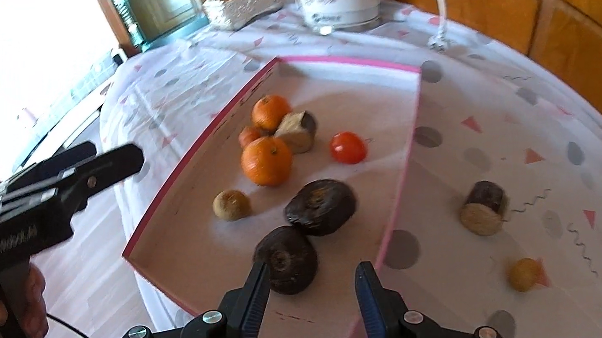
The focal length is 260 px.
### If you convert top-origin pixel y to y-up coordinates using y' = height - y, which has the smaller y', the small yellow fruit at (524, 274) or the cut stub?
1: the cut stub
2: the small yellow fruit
2

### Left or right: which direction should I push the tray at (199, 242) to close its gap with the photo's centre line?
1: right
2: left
1

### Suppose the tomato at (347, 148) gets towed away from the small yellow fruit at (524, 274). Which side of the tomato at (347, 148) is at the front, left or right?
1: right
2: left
2

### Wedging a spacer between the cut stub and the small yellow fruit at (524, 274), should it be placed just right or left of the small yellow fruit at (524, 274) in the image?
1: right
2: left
2

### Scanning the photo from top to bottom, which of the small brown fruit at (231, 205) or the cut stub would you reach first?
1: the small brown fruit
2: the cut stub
2

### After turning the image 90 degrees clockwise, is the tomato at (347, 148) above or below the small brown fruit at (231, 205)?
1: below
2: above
1

